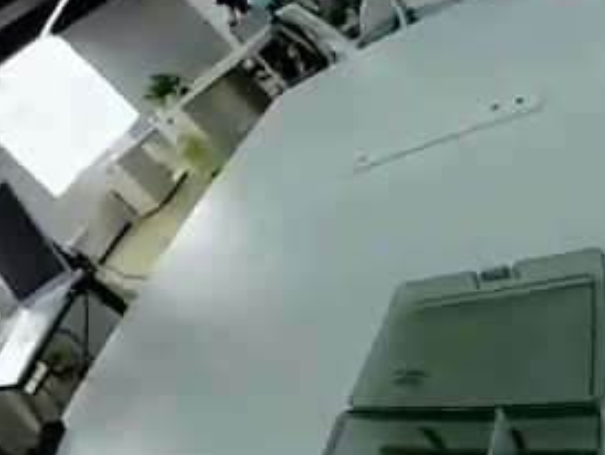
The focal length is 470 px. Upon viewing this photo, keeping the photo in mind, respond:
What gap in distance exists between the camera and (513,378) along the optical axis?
241mm

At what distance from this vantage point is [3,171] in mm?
3897

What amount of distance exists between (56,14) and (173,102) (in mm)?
2078

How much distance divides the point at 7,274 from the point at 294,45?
3.588m

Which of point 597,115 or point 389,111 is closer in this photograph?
point 597,115

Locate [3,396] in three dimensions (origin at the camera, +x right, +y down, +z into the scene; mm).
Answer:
(-1347, 731, 1681)

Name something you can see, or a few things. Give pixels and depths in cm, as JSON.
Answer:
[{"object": "white strip", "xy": [442, 133], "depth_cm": 55.8}]

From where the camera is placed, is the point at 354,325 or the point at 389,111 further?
the point at 389,111

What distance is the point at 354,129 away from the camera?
2.489 ft

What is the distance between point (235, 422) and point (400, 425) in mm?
198

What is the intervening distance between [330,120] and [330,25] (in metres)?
1.443

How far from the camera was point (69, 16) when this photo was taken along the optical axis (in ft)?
15.207

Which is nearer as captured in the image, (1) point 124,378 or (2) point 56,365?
(1) point 124,378

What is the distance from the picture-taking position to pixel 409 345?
1.021 feet

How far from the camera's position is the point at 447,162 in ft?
1.658

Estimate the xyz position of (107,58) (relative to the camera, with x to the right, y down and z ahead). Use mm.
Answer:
(-2204, -2056, 4872)

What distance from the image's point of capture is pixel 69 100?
4508mm

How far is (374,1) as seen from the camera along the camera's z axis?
2022 millimetres
